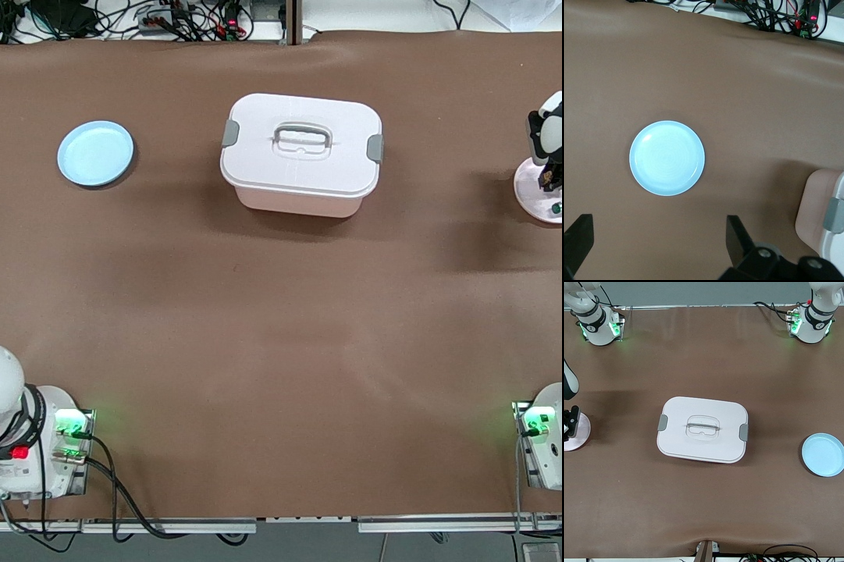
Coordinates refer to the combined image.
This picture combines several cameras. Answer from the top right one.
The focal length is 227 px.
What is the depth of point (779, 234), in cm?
58.7
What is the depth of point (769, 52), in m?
0.595
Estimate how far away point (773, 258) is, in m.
0.101
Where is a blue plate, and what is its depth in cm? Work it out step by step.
Position in the image: (667, 158)
Edge pixels: (628, 158), (705, 158)
Apparent span = 705 - 628 = 77 px
True span ~ 18.8 cm
Distance = focal length * true span / apparent span = 227 * 18.8 / 77 = 55.4 cm
